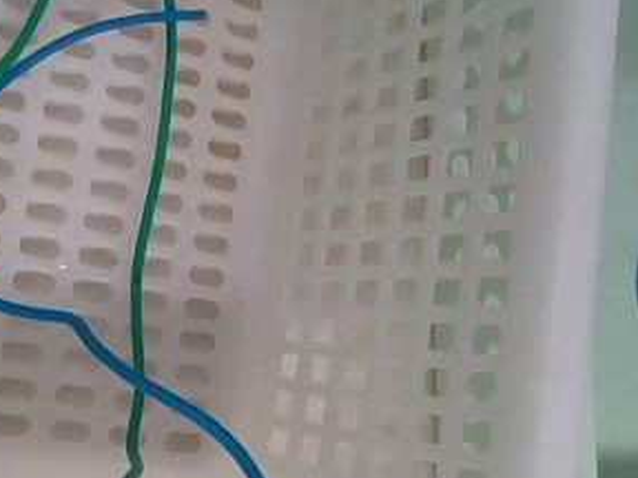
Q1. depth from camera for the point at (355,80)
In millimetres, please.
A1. 243 millimetres

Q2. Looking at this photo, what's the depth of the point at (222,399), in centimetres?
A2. 25.2 centimetres

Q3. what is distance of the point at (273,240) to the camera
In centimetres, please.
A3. 25.7 centimetres

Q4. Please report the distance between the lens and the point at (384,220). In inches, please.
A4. 8.8 inches

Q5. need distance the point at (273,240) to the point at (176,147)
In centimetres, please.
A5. 3.9 centimetres

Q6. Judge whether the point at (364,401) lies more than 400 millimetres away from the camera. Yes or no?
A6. no

